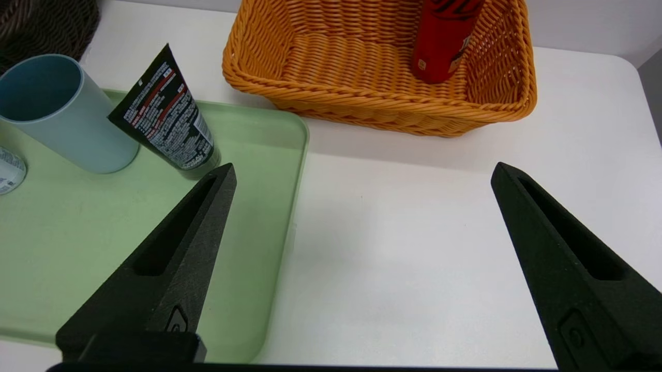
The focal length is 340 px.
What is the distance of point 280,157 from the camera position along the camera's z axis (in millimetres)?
372

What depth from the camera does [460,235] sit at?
1.115ft

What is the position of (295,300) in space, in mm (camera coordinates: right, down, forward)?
(-36, 104, 311)

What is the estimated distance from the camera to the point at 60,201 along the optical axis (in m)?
0.346

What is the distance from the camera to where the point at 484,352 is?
0.295 m

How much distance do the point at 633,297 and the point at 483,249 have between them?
0.284 m

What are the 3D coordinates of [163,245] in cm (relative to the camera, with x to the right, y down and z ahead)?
(-4.3, 1.4, 8.4)

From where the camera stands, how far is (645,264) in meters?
0.330

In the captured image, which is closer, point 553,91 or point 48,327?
point 48,327

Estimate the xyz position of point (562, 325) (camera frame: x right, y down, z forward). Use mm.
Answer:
(54, 32, 78)

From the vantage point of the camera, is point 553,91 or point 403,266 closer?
point 403,266

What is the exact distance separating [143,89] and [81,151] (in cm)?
11.0

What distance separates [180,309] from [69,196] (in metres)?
0.366

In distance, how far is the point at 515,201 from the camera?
102mm

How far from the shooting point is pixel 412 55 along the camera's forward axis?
39.9 cm

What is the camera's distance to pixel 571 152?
38.5 centimetres

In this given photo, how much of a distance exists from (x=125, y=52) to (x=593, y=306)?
53.1cm

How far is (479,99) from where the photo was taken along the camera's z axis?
0.373m

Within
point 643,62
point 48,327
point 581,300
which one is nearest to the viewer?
point 581,300

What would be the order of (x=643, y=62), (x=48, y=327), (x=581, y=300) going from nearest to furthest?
(x=581, y=300) → (x=48, y=327) → (x=643, y=62)

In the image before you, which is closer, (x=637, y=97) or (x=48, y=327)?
(x=48, y=327)

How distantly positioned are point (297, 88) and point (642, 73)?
19.05 inches

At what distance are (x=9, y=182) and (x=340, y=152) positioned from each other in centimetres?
34.2
